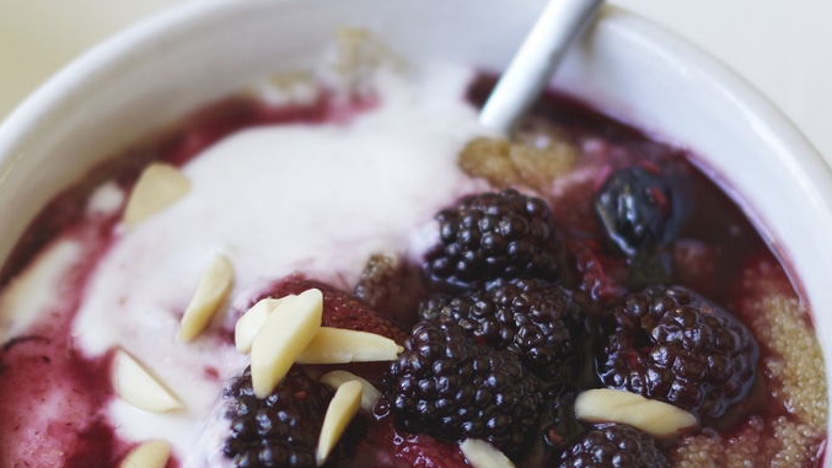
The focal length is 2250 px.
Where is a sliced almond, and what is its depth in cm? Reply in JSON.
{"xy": [631, 410], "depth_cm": 31.2}
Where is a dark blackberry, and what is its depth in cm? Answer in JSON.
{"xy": [520, 322], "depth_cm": 31.5}
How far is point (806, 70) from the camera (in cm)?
41.3
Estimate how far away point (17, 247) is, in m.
0.340
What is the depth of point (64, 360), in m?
0.325
